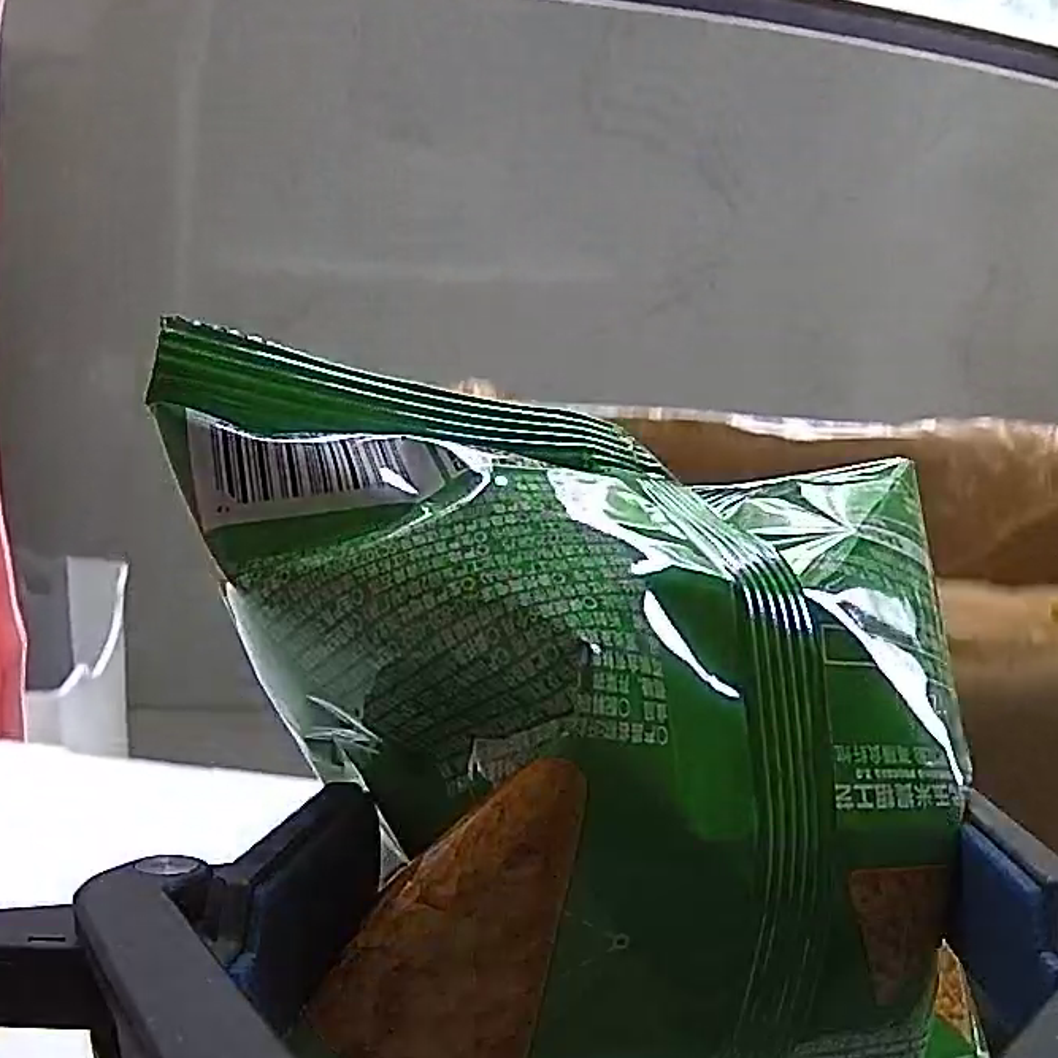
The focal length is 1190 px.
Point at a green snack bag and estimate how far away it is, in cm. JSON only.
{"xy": [654, 725], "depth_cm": 11.6}
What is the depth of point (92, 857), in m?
0.472
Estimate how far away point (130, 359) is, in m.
1.391
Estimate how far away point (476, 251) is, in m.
1.461
